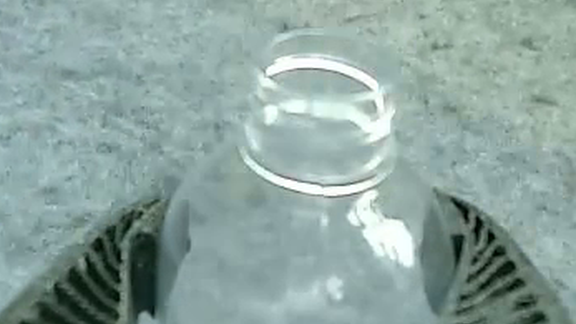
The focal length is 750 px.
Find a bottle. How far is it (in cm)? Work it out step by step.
Location: (306, 266)
Endpoints: (160, 245), (453, 254)
Size in the image = √((453 − 160)² + (254 − 245)²) = 293 px
True size ≈ 4.5 cm
Depth = focal length × true size / size in the image = 750 × 4.5 / 293 = 11.5 cm
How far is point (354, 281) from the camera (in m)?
0.11
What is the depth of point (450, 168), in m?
0.24
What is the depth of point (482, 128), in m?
0.25
